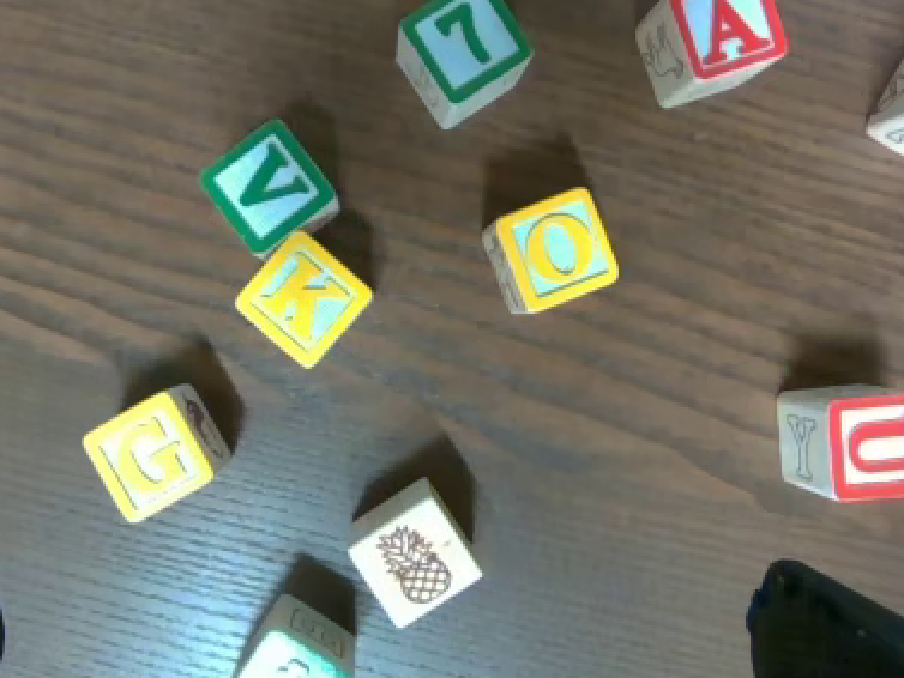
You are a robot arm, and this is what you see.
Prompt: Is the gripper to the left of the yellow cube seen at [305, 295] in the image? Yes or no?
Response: no

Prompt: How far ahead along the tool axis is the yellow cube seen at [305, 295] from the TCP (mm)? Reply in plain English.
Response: The gripper's remaining advance to be level with the yellow cube seen at [305, 295] is 139 mm.

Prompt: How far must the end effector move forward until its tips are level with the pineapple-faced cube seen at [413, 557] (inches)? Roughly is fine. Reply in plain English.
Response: The forward distance from the fingertips along the approach axis to the pineapple-faced cube seen at [413, 557] is 4 in.

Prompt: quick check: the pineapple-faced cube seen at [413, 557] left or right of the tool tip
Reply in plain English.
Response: To reach the pineapple-faced cube seen at [413, 557], the hand has to go right.

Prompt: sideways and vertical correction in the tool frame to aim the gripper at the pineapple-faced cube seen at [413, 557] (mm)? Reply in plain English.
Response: Aligning the claw with the pineapple-faced cube seen at [413, 557] in the end effector's frame takes 14 mm to the right and 88 mm down.

